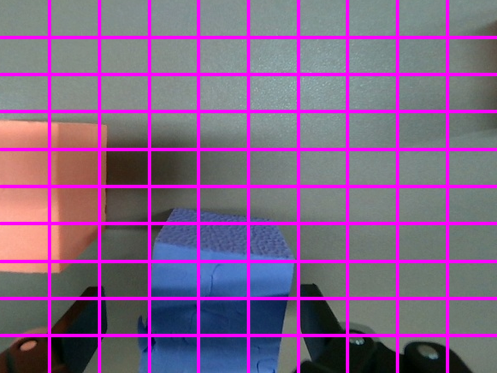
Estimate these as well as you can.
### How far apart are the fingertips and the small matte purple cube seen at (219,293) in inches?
1.2

